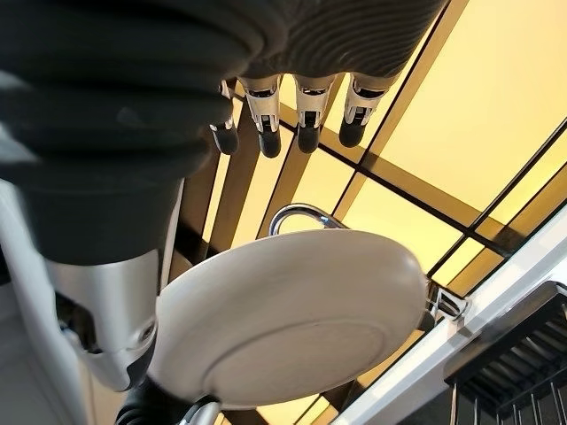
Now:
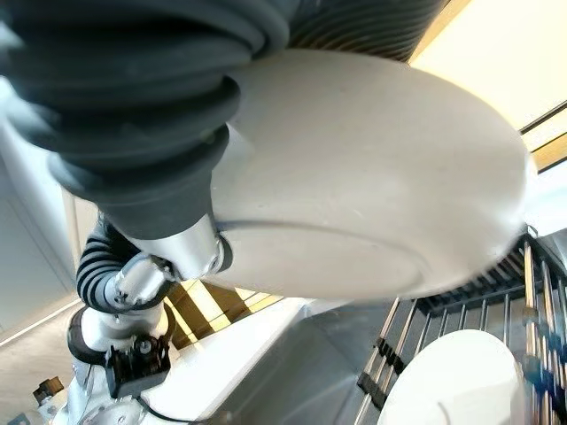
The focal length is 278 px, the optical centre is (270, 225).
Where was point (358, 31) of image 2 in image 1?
moved
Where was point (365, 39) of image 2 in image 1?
moved
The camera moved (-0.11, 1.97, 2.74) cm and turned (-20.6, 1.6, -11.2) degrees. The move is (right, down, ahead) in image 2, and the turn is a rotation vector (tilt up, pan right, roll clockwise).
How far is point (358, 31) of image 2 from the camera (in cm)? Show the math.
Match in image 1: it moved, so can't triangulate
Depth ≈ 11.3 cm
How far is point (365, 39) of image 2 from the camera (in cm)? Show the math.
Match in image 1: it moved, so can't triangulate
Depth ≈ 11.6 cm
